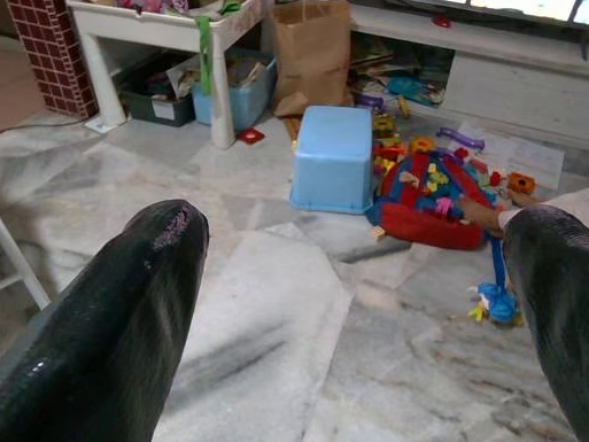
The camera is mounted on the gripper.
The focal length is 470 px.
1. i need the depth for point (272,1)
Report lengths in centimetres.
154.8 centimetres.
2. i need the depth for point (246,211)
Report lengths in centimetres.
128.7 centimetres.
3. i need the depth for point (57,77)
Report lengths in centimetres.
150.9 centimetres.
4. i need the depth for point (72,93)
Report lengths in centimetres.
153.0 centimetres.
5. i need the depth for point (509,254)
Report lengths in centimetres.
10.0 centimetres.
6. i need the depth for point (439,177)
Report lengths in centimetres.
135.5 centimetres.
